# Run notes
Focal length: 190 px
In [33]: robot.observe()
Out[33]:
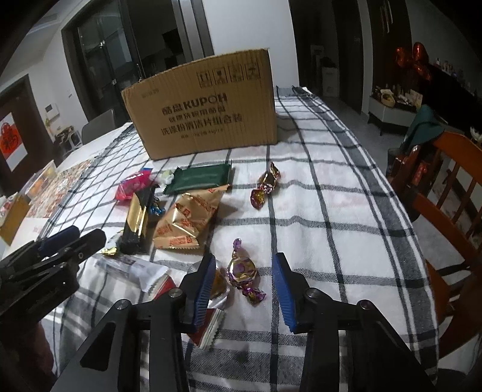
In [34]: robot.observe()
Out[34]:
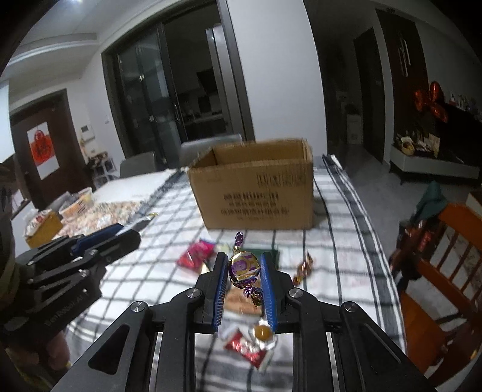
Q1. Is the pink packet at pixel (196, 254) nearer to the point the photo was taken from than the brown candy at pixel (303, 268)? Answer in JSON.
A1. {"value": false}

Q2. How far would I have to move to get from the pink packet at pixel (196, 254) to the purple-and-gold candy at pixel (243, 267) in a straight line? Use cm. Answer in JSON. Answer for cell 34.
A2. {"value_cm": 23.9}

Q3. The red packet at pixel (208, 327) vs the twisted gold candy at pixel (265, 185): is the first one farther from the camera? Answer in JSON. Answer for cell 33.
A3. {"value": false}

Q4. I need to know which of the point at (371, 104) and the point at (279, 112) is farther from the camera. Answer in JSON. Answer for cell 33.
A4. {"value": "point at (371, 104)"}

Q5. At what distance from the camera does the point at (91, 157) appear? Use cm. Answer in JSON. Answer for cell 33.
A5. {"value_cm": 50.4}

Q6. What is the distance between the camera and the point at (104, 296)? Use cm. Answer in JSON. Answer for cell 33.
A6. {"value_cm": 14.2}

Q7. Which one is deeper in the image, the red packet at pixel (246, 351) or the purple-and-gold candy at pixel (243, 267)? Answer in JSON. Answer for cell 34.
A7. {"value": "red packet"}

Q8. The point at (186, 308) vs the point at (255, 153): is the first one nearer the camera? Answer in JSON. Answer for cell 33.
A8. {"value": true}

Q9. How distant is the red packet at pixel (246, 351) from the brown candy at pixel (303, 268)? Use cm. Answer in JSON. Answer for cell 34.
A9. {"value_cm": 15.4}

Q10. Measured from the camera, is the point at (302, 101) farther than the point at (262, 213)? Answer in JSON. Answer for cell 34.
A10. {"value": true}

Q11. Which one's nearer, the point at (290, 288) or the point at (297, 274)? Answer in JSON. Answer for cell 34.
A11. {"value": "point at (290, 288)"}

